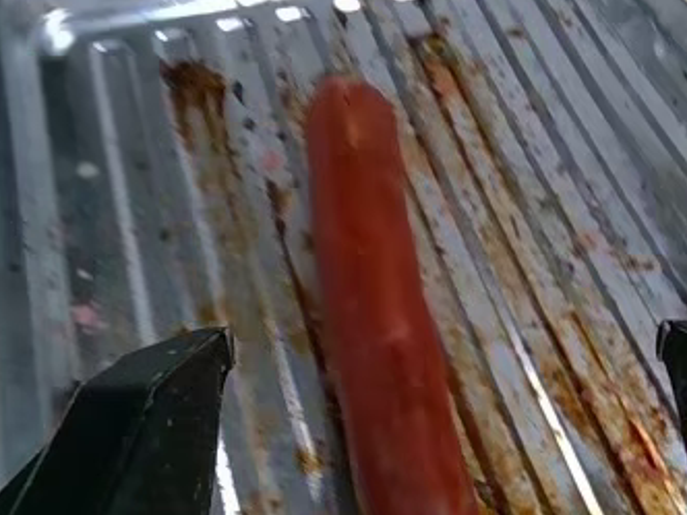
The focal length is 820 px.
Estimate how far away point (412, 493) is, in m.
0.110
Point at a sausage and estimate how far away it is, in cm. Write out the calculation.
Location: (379, 334)
Edges: (332, 374), (441, 351)
Apparent size = √((441 − 332)² + (374 − 351)²) = 111 px
Physical size ≈ 1.7 cm
Depth = focal length × physical size ÷ apparent size = 820 × 1.7 ÷ 111 = 12.6 cm
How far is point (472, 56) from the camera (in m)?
0.172
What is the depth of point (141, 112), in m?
0.158
